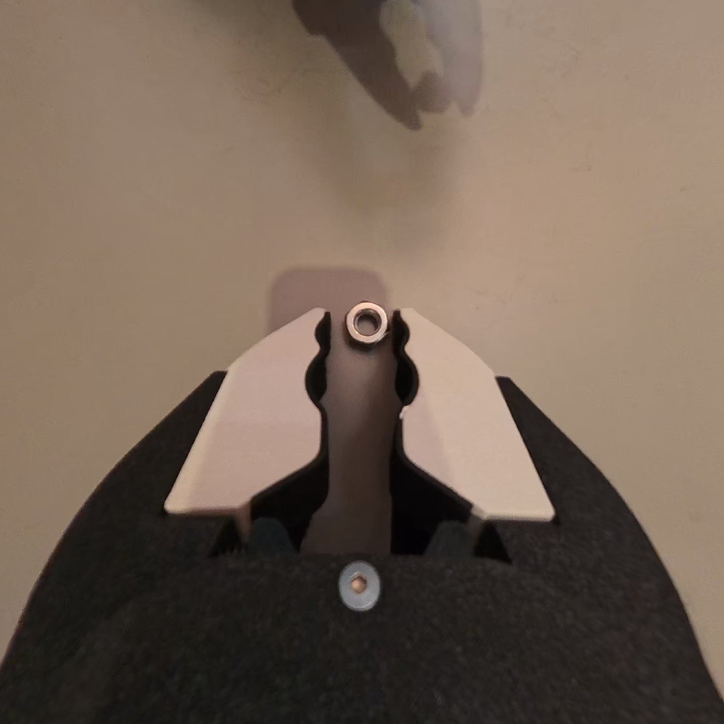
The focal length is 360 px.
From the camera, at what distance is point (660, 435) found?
0.144m

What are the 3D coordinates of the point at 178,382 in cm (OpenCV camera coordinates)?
(-7.4, 0.7, 14.5)

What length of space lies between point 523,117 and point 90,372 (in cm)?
21.9

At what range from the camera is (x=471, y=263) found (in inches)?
5.93

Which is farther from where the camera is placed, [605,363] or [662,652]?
[605,363]

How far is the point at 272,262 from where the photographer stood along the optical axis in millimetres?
150

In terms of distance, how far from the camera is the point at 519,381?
0.478 feet

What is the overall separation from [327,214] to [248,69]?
0.083 m

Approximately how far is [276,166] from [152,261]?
6.8 centimetres

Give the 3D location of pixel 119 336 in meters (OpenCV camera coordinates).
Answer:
(-0.100, -0.012, 0.146)

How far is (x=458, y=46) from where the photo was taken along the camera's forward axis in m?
0.161

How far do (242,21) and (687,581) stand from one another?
1.000ft

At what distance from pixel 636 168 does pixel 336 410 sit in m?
0.172

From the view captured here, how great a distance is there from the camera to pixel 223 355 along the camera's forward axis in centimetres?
14.6

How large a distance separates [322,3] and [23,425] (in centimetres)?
23.2

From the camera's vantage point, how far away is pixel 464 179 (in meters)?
0.154

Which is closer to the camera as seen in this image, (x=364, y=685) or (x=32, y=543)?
(x=364, y=685)

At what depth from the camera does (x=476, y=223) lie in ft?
0.500

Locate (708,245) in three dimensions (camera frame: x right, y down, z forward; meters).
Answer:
(0.151, -0.052, 0.152)

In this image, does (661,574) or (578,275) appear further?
(578,275)

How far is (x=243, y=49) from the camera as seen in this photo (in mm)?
160
